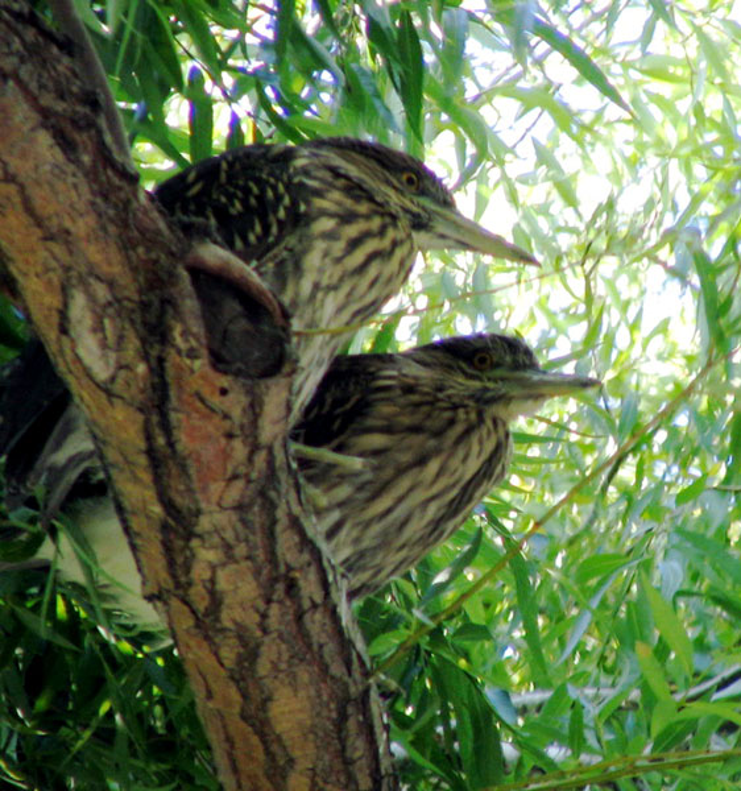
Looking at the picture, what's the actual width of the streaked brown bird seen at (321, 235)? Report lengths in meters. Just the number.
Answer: 0.153
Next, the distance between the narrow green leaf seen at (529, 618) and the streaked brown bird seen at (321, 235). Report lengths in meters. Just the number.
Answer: 0.246
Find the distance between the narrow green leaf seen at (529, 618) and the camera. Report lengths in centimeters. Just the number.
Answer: 108.0
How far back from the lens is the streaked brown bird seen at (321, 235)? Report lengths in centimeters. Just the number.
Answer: 108.6
